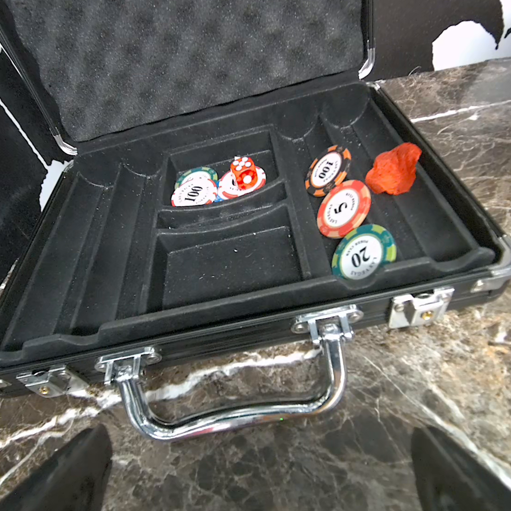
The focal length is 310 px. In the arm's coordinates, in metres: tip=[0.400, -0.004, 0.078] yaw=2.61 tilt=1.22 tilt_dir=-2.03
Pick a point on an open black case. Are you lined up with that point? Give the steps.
Open black case: pixel (255, 263)
Where the gripper would land if lowered vertically: (285, 481)
Offset right in the picture ≈ -0.012 m
Offset up in the picture ≈ 0.115 m
Picture right, in the arm's axes = (cos(yaw), sin(yaw)) = (cos(2.61), sin(2.61)) = (-0.862, 0.507)
Picture up, in the arm's axes = (-sin(yaw), cos(yaw)) = (-0.507, -0.862)
Move = offset right · picture right + offset up · picture up = -0.012 · (-0.862, 0.507) + 0.115 · (-0.507, -0.862) = (-0.048, -0.105) m
Target = tip + move = (0.400, -0.004) + (-0.048, -0.105) = (0.352, -0.109) m
Distance to move = √((-0.048)² + (-0.105)²) = 0.115 m
Lined up (within 0.02 m)? 0.115 ≥ 0.02, so no
